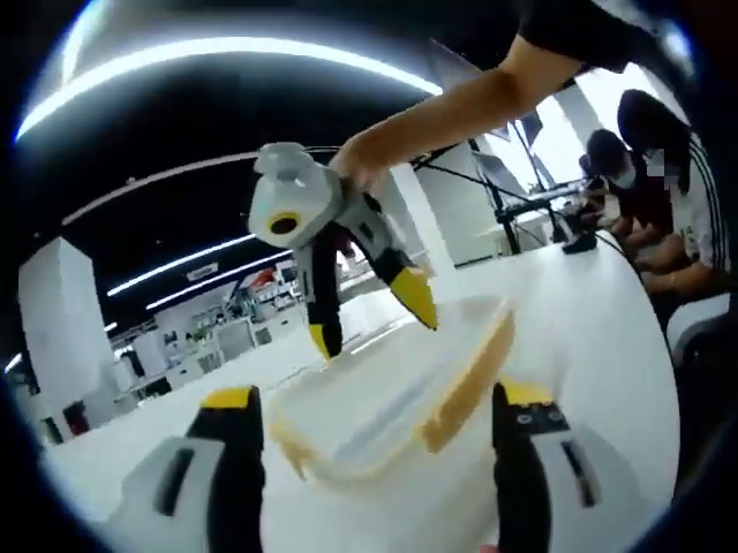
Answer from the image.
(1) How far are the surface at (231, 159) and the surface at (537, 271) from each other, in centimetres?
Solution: About 297.3 cm apart.
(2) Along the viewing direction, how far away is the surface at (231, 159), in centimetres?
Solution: The camera is 221.1 cm from the surface at (231, 159).
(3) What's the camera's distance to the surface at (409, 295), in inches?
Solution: Maybe 6.8 in.
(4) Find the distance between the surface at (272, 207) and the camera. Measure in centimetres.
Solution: The camera is 17.4 cm from the surface at (272, 207).
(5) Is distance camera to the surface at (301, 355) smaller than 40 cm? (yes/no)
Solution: No.
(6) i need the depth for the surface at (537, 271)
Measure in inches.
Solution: Depth: 16.7 in.
